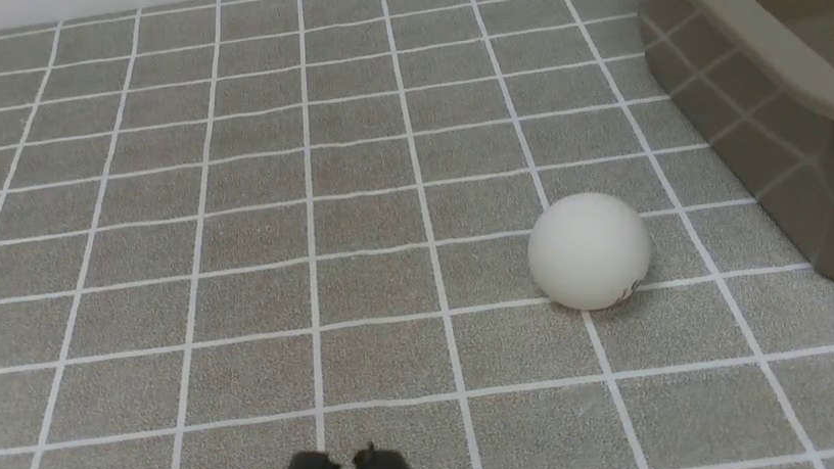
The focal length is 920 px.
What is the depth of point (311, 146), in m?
0.426
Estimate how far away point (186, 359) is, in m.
0.335
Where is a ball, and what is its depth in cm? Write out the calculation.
Location: (588, 250)
Edges: (528, 251), (650, 251)
Apparent span = 650 − 528 = 122 px
Real span ≈ 3.9 cm
Distance from the camera = focal length × real span / apparent span = 920 × 3.9 / 122 = 29.4 cm
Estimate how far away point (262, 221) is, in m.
0.390
